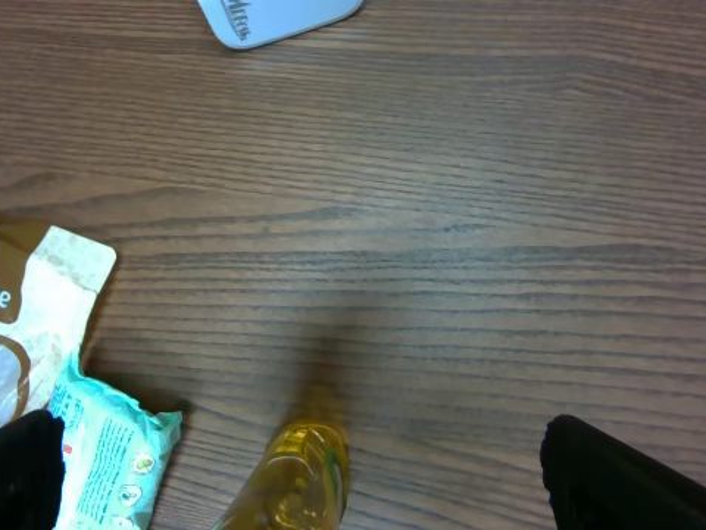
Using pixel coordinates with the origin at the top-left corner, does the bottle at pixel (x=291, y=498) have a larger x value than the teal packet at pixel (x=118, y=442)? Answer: Yes
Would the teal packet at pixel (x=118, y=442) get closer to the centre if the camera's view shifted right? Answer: No
